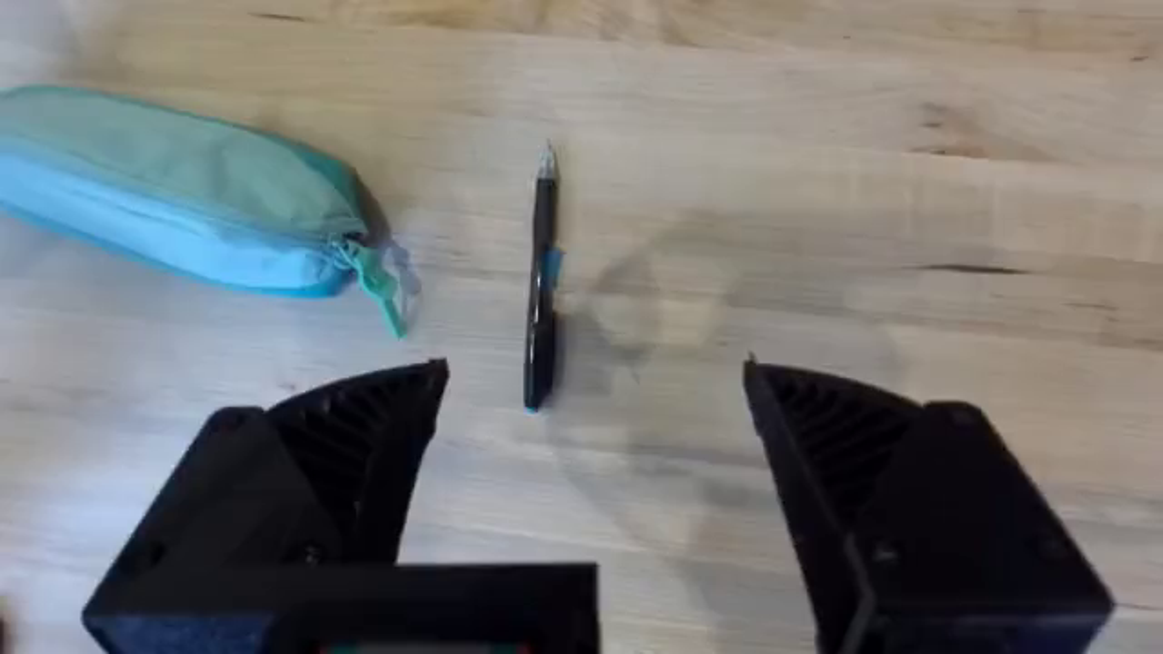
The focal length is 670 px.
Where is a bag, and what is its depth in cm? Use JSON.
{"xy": [191, 191], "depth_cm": 29.7}
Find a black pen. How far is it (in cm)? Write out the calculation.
Position in the image: (542, 318)
Edges: (538, 407), (543, 153)
Size in the image = √((543 - 538)² + (407 - 153)²) = 254 px
Real size ≈ 14.2 cm
Depth = focal length × real size / size in the image = 670 × 14.2 / 254 = 37.5 cm
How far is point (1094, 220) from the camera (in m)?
0.346
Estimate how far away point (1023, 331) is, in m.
0.353
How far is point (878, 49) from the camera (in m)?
0.350
